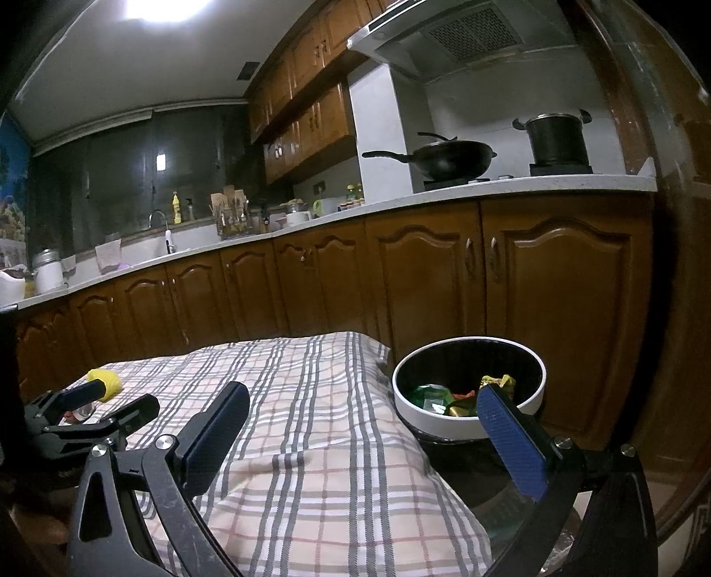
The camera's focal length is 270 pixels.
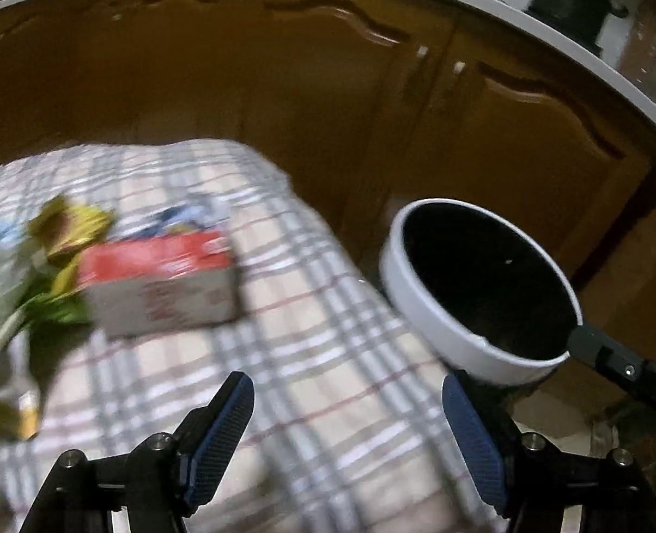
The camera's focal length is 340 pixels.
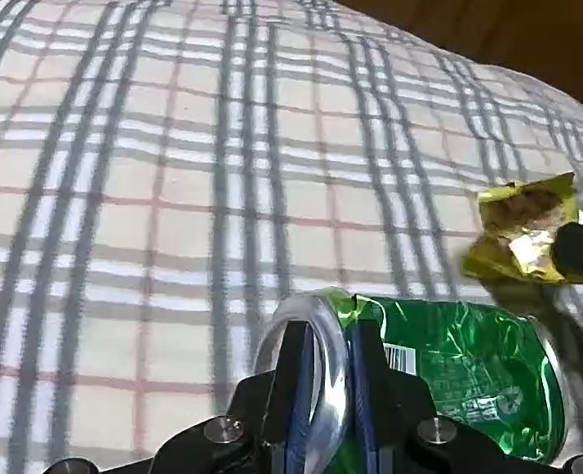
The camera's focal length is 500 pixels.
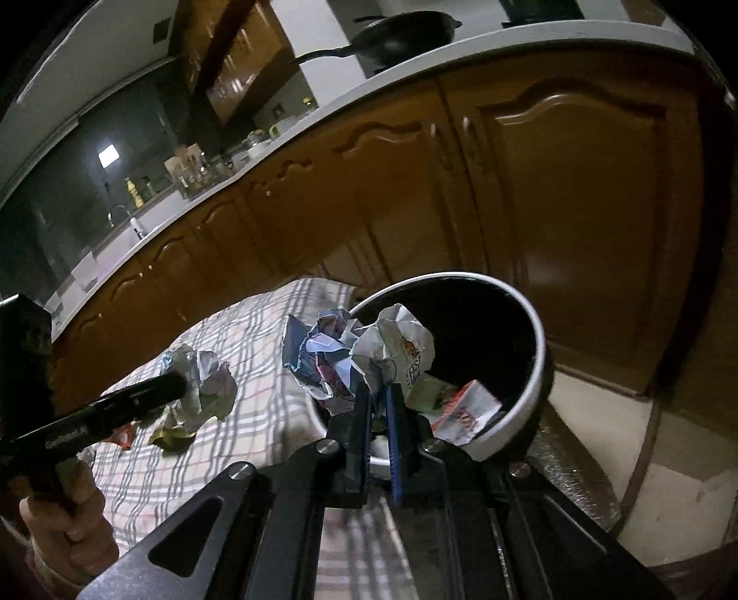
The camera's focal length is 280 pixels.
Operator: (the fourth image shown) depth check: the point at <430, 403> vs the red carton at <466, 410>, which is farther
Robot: the point at <430, 403>
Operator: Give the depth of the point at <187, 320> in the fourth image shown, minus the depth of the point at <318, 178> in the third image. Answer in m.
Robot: 1.11 metres
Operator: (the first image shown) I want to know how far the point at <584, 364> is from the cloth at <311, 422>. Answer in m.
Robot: ~0.63 metres
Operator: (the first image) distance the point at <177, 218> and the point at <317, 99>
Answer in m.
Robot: ~1.32 metres
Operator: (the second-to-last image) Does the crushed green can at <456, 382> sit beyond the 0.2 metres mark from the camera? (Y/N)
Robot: N
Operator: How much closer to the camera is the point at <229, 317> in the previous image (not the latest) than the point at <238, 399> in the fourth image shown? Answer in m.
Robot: 0.12 metres
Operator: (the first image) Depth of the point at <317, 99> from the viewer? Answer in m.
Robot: ~1.33 metres
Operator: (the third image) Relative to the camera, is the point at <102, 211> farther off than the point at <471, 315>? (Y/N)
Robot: Y
